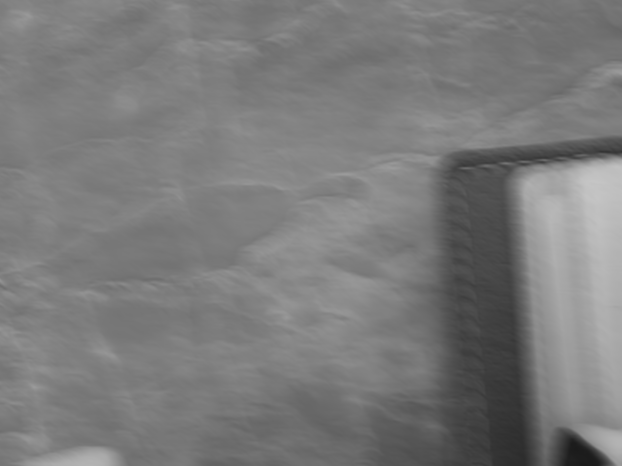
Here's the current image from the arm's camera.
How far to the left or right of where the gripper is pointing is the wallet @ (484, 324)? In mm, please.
right 24

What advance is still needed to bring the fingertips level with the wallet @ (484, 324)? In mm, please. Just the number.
20

